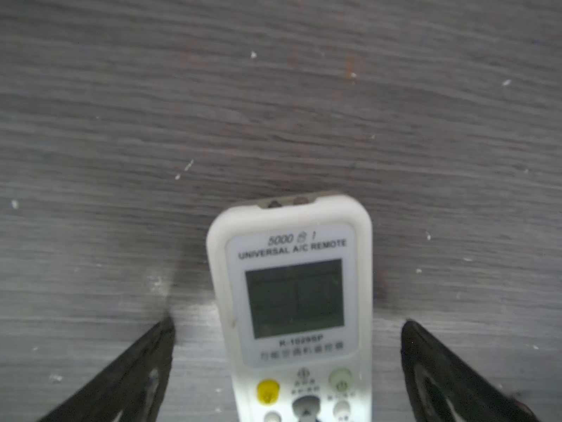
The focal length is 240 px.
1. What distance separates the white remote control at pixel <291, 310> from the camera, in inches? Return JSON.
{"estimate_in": 3.0}
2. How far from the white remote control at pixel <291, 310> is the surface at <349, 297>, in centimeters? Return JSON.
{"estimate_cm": 1.9}
